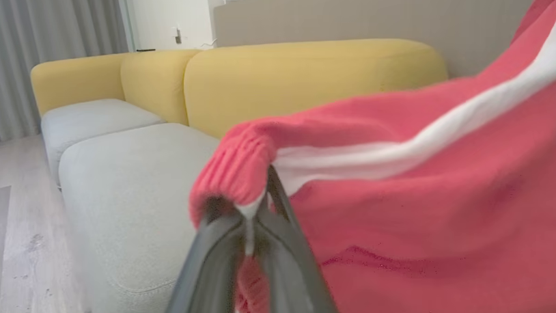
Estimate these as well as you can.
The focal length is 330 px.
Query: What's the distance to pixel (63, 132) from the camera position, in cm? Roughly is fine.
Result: Approximately 153 centimeters.
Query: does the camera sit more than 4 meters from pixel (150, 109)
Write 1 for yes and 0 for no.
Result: 0
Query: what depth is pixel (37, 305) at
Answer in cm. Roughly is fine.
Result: 94 centimeters, roughly.
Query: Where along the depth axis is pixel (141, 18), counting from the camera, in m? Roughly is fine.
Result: Roughly 2.66 meters from the viewpoint.
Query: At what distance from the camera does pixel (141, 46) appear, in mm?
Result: Close to 2838 millimeters.
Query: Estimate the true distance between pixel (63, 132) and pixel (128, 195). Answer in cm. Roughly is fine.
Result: It's about 101 centimeters.
